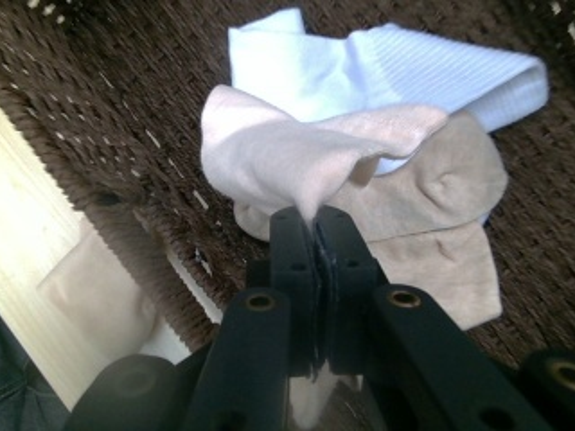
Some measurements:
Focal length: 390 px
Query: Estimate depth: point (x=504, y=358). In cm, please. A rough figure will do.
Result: That's 25 centimetres.
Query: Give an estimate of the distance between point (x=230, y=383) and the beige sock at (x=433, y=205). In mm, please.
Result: Close to 196 millimetres.
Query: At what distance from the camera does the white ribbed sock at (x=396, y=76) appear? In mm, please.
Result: 234 millimetres from the camera.
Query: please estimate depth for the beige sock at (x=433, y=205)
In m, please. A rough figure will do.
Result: Looks like 0.22 metres.
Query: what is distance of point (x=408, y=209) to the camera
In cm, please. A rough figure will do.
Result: Approximately 23 centimetres.
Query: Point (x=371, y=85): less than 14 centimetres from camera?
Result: No.
